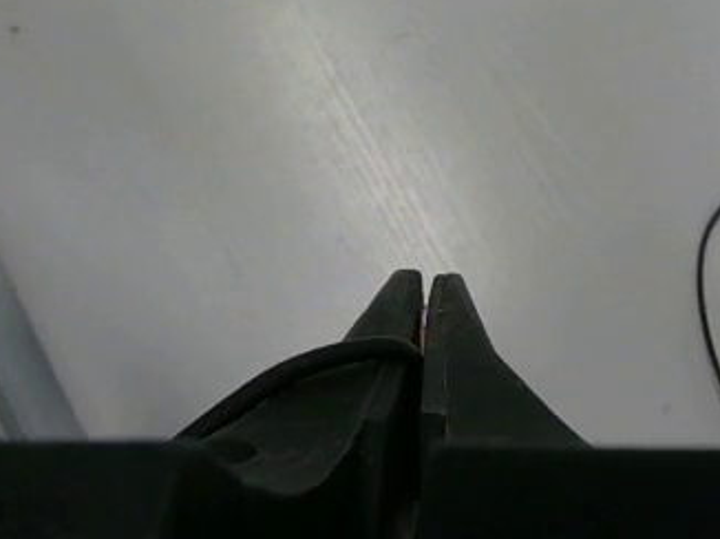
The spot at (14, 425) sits 14 inches from the camera.
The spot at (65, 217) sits 14 inches from the camera.
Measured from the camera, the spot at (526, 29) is 14 inches away.
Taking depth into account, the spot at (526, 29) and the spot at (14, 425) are 10 inches apart.
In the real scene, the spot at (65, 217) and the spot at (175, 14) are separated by 4 inches, point to point.
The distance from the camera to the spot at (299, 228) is 14 inches.
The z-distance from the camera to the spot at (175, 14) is 15 inches.
